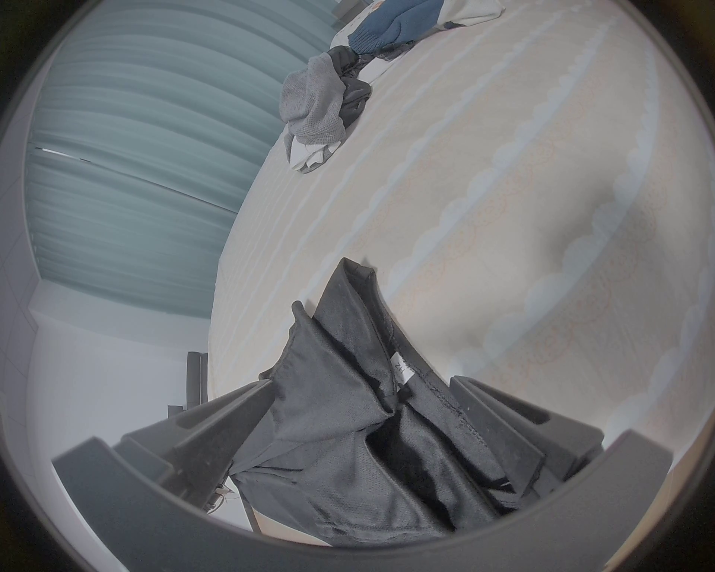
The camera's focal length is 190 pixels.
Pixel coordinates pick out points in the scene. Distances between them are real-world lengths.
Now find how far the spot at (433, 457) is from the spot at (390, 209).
My estimate is 18.2cm.

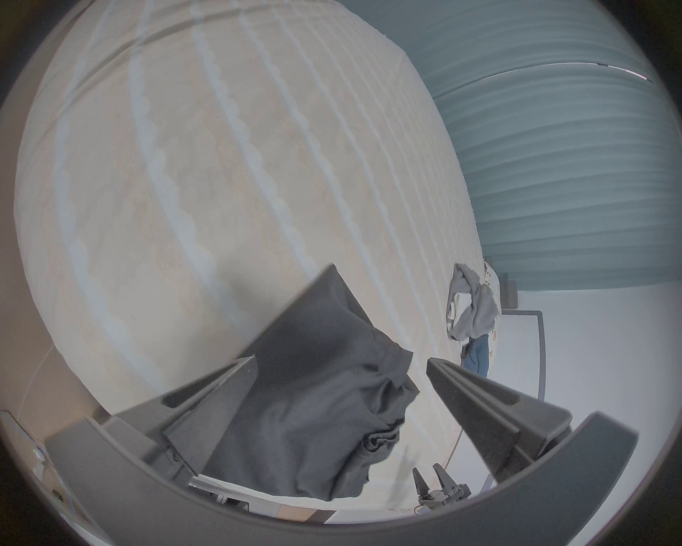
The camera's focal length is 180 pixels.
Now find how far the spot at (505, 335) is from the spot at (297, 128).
My estimate is 159.8cm.

